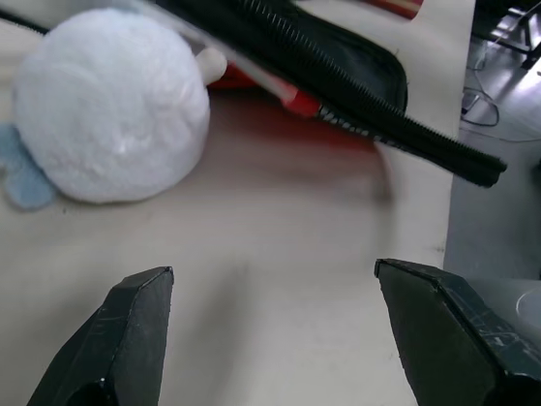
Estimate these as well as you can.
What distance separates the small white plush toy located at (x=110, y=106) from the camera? The estimated depth of the small white plush toy located at (x=110, y=106) from the camera is 0.138 m.
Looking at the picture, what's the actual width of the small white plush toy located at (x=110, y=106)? The small white plush toy located at (x=110, y=106) has a width of 0.076 m.
